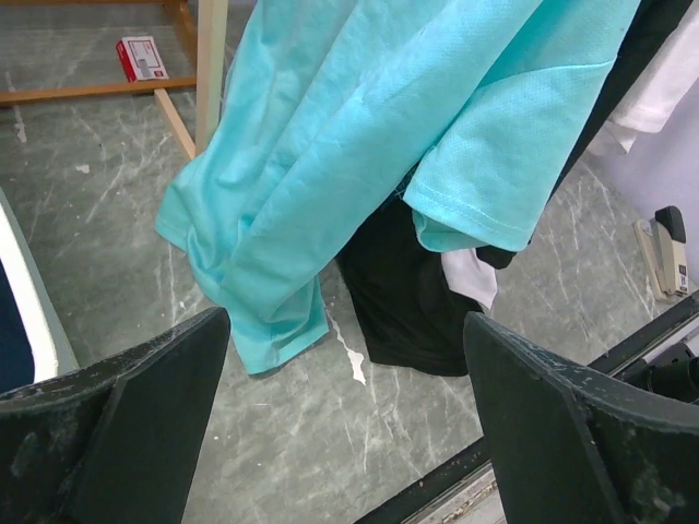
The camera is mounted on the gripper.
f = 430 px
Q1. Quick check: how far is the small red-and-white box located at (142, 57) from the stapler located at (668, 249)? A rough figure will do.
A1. About 783 millimeters apart.

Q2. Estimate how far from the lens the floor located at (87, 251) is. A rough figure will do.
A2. I'd estimate 414 millimeters.

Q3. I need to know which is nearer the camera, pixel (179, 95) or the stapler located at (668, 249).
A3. Pixel (179, 95) is nearer.

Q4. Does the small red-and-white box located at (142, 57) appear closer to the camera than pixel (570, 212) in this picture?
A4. yes

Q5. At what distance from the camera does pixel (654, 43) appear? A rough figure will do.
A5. About 258 millimeters.

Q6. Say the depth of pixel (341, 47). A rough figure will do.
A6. I'd say 273 millimeters.

